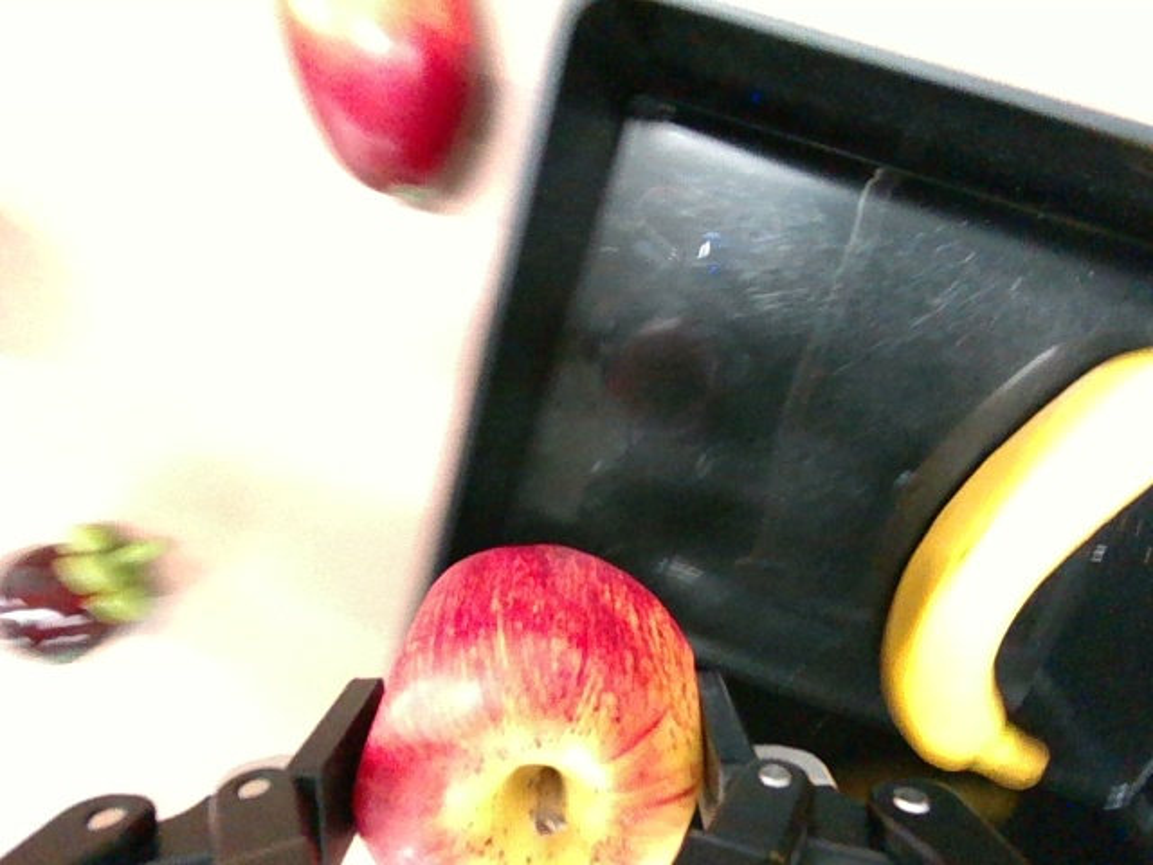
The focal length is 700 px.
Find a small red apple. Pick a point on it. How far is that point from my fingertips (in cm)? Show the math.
Where the fingertips would meet: pixel (538, 704), depth: about 16.4 cm
Small red apple: pixel (534, 739), depth: about 12.6 cm
Ahead = object depth - fingertip depth = 12.6 - 16.4 = -3.8 cm
Right of the fingertips: about 0.2 cm
Down from the fingertips: about -0.8 cm
Total distance = sqrt(ahead^2 + right^2 + down^2) = sqrt((-3.8)^2 + 0.2^2 + (-0.8)^2) = 3.9 cm
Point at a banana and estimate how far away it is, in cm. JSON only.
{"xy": [1071, 469], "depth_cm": 23.7}
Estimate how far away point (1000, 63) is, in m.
0.235
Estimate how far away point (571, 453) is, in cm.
30.5
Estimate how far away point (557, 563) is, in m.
0.160
